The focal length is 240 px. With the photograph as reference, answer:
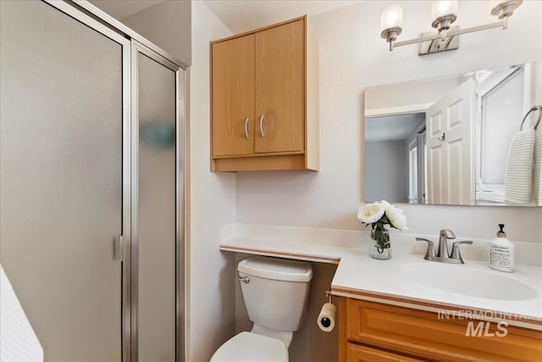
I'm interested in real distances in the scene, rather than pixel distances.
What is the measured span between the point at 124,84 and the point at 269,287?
1252 millimetres

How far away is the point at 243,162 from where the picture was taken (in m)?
1.47

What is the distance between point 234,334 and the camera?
1.70 m

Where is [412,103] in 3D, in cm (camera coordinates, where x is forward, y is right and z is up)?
(130, 78, 43)

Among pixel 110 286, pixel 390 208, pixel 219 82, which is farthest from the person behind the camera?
pixel 219 82

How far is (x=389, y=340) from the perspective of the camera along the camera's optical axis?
2.87ft

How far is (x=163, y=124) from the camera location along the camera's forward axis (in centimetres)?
122

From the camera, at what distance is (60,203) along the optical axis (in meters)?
0.82

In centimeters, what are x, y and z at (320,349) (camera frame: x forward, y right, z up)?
(148, 31, -106)

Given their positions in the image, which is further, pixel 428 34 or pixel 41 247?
pixel 428 34

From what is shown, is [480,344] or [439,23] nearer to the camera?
[480,344]

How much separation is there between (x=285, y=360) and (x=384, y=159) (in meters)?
1.18

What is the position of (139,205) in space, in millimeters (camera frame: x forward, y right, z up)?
(1092, -610, -114)

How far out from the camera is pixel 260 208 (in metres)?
1.69

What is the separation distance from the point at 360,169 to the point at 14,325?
1.48 meters

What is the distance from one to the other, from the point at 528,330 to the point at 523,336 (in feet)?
0.08

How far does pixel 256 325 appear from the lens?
1477 millimetres

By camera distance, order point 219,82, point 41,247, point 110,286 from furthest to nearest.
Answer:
1. point 219,82
2. point 110,286
3. point 41,247

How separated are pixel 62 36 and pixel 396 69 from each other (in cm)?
154

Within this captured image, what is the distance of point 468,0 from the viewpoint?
3.97 ft

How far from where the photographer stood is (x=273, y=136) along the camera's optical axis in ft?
4.40

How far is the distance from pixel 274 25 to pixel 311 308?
171 cm

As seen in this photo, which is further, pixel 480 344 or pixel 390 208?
pixel 390 208
